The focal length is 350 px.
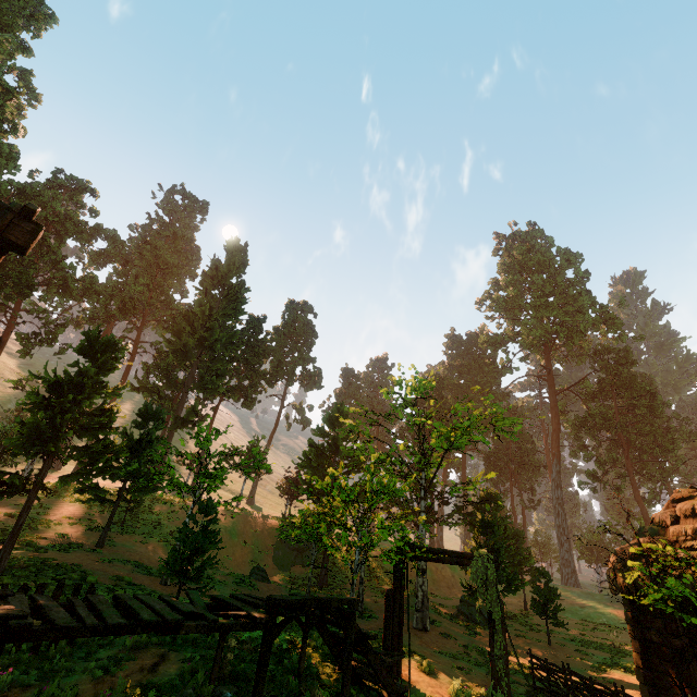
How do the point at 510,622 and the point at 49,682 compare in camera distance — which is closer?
the point at 49,682

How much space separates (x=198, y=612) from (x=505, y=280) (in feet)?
190

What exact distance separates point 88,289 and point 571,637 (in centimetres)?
4672

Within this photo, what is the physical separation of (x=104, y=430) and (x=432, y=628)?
60.0 feet

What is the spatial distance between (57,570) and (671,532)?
70.5 feet

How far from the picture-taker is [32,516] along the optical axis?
22.6 m

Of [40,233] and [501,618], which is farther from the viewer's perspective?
[501,618]

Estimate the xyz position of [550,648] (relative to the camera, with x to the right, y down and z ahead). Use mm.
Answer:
(10579, 15712, 18250)

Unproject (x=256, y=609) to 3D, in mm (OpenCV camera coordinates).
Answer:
(-1734, 4915, 6566)

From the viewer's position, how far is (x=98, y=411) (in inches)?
557

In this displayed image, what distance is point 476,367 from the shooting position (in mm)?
59531

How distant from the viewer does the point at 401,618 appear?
10102 mm

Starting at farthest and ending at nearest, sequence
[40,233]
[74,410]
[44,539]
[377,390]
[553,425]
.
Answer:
[377,390] > [553,425] > [44,539] > [74,410] > [40,233]

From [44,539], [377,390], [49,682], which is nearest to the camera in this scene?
[49,682]

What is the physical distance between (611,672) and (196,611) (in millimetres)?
19826

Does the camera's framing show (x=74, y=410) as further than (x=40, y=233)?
Yes

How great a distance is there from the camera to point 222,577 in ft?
67.2

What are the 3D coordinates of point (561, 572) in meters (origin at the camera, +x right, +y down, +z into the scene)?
(23.77, 24.99, 38.91)

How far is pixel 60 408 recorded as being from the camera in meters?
12.6

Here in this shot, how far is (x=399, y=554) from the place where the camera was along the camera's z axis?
1066cm

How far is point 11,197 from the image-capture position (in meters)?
28.5

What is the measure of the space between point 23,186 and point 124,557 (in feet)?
103

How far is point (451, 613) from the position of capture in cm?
2303
